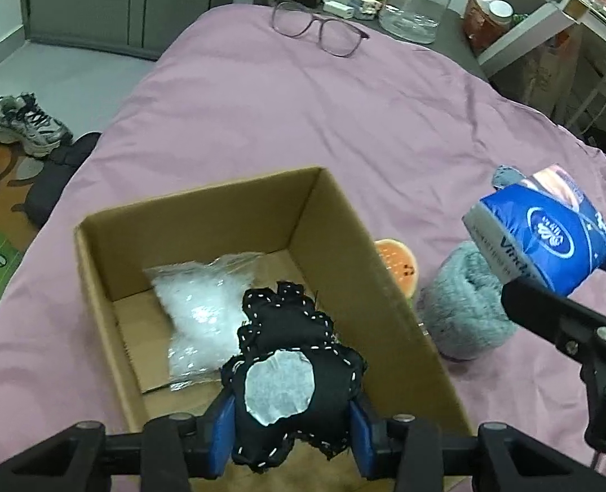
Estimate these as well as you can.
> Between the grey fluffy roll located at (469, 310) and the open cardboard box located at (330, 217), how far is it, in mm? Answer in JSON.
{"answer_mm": 125}
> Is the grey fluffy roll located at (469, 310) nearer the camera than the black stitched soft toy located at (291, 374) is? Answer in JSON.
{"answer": false}
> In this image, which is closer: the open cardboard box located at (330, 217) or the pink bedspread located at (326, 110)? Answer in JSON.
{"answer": "open cardboard box"}
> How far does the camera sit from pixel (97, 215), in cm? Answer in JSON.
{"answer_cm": 20.6}
